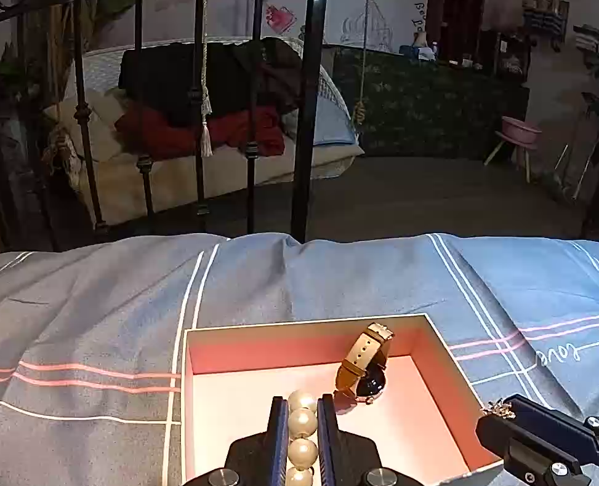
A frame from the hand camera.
the surface at x=514, y=431 distance to camera: 12.6 centimetres
pixel of the blue striped sheet: x=28, y=338
Euclidean distance the surface at x=431, y=226 to the surface at x=259, y=29: 129.5 centimetres
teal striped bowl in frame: No
how much farther the surface at x=588, y=156 is than the watch at x=362, y=365: 194.5 centimetres
